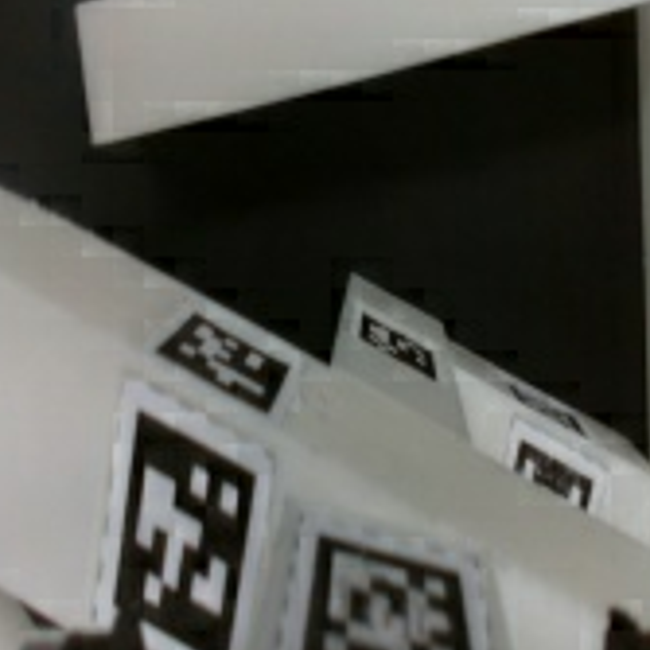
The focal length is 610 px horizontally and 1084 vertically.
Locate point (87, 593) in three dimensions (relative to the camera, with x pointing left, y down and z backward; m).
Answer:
(0.039, 0.025, -0.103)

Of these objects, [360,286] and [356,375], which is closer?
[356,375]

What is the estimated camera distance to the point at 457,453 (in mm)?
115

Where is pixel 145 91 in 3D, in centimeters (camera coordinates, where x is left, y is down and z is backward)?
(4.6, -3.4, -16.0)

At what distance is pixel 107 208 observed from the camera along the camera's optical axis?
196mm

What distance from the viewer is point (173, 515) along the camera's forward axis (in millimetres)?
100

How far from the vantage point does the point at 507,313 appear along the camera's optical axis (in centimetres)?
18.8

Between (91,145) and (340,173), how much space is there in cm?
7.8

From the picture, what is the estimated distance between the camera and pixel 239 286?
19.4 cm

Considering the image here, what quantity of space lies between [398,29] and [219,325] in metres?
0.067

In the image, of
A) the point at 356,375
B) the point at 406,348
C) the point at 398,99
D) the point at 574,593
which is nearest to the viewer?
the point at 574,593

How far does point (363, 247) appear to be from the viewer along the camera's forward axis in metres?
0.189

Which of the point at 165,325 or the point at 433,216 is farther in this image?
the point at 433,216

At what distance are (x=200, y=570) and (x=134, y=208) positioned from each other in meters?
0.111

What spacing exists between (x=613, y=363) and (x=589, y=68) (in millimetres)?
51

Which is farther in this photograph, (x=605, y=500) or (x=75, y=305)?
(x=605, y=500)

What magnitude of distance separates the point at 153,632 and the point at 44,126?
12.7 cm

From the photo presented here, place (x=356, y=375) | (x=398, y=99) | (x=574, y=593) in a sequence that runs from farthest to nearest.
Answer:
1. (x=398, y=99)
2. (x=356, y=375)
3. (x=574, y=593)

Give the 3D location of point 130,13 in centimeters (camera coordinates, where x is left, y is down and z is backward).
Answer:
(4.9, -4.5, -15.9)

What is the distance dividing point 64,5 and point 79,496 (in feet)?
0.393

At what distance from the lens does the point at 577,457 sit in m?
0.164

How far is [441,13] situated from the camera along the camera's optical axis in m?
0.152

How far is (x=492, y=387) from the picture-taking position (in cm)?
16.6
